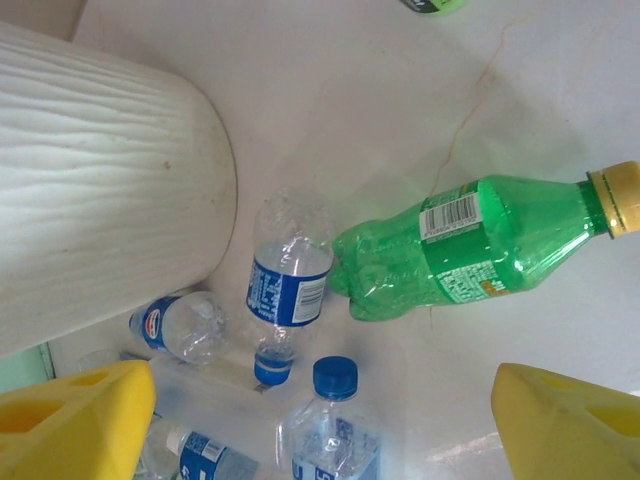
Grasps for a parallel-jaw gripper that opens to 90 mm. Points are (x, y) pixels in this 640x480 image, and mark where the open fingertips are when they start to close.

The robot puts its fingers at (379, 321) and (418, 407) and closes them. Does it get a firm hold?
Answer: No

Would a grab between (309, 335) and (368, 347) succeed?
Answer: No

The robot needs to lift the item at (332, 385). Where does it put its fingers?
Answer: [[346, 332], [350, 404]]

